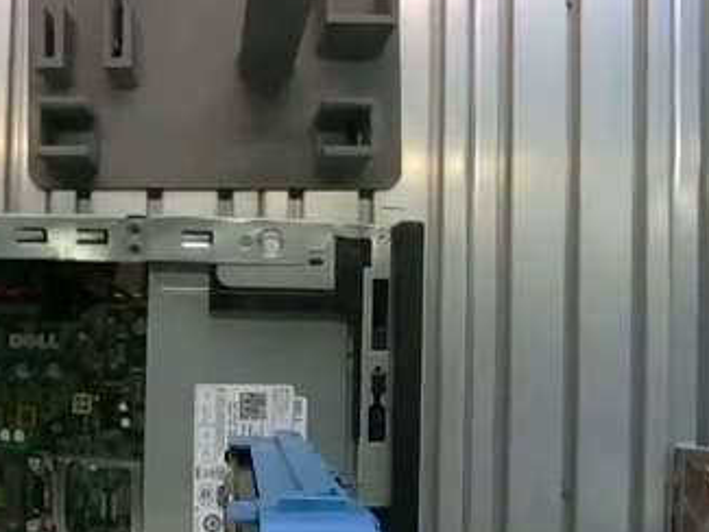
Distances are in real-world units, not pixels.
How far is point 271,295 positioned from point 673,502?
311 mm

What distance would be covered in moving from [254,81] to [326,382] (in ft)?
0.73

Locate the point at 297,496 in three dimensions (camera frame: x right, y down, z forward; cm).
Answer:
(-1.0, 3.9, 14.5)

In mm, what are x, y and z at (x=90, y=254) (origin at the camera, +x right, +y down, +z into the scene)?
(-95, -4, 305)

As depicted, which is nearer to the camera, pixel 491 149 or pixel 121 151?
pixel 121 151

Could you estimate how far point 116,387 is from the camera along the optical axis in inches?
17.70

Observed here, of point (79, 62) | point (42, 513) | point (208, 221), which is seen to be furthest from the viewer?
point (79, 62)

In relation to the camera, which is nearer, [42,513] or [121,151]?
[42,513]

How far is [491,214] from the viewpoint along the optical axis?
1.673 ft

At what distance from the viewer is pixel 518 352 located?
19.87 inches

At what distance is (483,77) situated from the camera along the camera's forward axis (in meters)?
0.52

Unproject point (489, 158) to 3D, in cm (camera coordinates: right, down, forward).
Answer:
(7.6, -6.1, 51.3)

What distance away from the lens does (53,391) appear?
0.44m

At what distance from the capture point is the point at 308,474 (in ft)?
0.54

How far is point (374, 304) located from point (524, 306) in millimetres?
205

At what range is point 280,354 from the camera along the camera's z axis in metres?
0.33

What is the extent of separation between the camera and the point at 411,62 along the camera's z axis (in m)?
0.51

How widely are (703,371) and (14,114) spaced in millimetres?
421

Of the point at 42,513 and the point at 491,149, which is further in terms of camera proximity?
the point at 491,149

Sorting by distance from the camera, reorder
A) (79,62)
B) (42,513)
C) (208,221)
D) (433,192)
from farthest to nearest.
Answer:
1. (433,192)
2. (79,62)
3. (42,513)
4. (208,221)

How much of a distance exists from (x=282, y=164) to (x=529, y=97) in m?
0.15

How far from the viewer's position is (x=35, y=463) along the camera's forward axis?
17.26 inches

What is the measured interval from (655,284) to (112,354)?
31.1 centimetres
